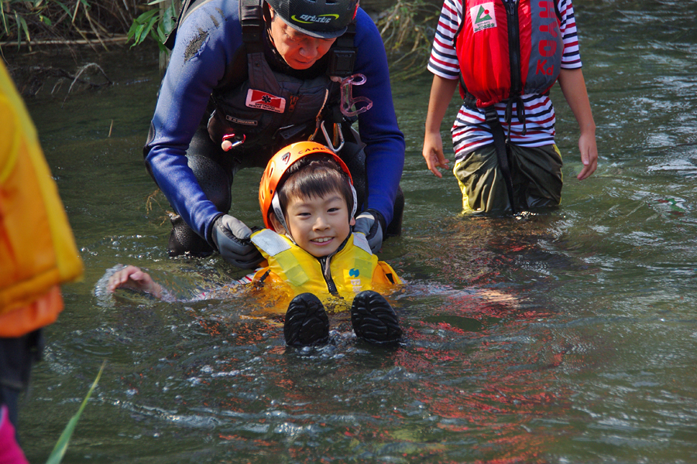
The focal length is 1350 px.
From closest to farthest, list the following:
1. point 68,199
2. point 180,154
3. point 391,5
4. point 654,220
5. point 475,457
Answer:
point 475,457
point 180,154
point 654,220
point 68,199
point 391,5

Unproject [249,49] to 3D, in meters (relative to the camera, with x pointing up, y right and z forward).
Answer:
(0.92, -0.50, 6.77)

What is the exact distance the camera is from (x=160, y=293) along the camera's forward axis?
20.6 feet

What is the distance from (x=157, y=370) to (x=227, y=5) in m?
2.27

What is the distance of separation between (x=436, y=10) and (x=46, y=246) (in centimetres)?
2040

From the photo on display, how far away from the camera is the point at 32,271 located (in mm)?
2643

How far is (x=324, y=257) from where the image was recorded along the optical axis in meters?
6.70

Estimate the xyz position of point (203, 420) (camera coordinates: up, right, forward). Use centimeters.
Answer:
(-64, -49, 456)

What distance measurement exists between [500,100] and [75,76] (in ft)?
30.4

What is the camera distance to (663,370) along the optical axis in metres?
4.87

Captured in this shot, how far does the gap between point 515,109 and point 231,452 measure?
479 cm

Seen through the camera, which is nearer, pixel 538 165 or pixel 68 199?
pixel 538 165

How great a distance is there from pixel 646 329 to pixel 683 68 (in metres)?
11.4

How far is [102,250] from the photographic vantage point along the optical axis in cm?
849

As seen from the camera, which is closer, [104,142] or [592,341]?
[592,341]

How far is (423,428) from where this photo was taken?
4.35 meters

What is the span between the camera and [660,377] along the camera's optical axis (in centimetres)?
479

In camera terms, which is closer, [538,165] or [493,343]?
[493,343]

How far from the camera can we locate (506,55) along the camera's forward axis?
806 centimetres

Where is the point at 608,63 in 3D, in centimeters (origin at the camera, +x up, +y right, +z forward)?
(221, 339, 1756)

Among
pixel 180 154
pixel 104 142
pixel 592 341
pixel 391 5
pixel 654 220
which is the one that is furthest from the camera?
pixel 391 5

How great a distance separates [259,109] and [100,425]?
297 cm

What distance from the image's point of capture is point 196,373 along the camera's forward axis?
17.2 ft
